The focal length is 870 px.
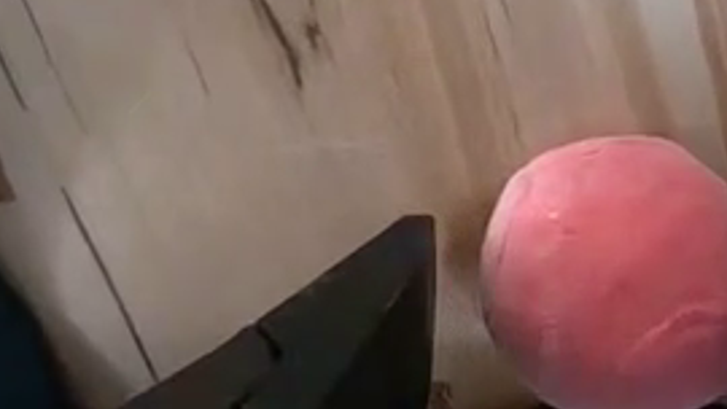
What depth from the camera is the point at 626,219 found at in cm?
9.4

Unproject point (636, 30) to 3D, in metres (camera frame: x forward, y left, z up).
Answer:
(0.106, -0.035, 0.022)

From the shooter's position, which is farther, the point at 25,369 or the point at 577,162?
the point at 25,369

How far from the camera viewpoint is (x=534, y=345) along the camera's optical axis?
0.319ft

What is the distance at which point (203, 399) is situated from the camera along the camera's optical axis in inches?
2.60

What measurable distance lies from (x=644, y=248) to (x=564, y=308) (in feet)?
0.036

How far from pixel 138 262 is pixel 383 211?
32 millimetres

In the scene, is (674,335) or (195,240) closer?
(674,335)

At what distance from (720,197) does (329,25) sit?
0.170 ft

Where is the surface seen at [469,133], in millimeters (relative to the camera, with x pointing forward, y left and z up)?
(112, -14, 9)

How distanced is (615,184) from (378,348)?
35 millimetres

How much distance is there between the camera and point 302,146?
0.114 m

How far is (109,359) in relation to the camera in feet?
0.406

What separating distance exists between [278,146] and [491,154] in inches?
1.06

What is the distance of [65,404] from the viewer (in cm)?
12.4

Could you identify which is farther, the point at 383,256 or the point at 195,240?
the point at 195,240

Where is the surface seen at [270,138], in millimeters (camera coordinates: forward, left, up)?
(114, 11, 8)

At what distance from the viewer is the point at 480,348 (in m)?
0.120

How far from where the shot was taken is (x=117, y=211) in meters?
0.118

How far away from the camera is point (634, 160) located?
98 millimetres
